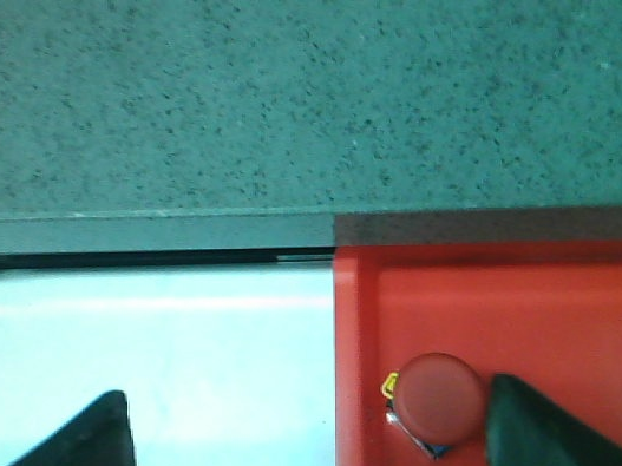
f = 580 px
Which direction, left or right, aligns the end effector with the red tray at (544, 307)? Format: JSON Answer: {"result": "right"}
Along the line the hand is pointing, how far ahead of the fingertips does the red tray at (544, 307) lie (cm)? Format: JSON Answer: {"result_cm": 19.9}
